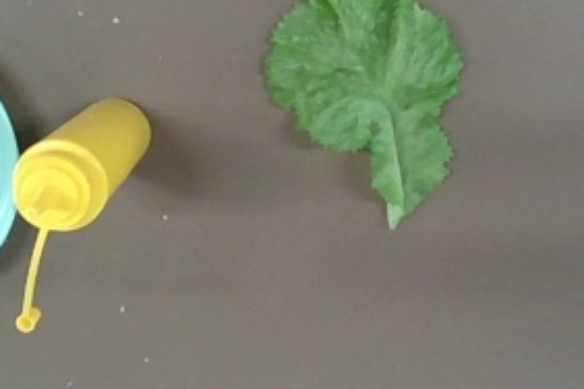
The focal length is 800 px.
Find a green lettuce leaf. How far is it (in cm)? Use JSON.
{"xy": [363, 63], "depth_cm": 51.8}
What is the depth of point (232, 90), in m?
0.530
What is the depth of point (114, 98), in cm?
52.9
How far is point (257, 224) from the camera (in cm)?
55.3
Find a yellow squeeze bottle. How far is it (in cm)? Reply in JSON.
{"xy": [69, 174], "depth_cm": 38.5}
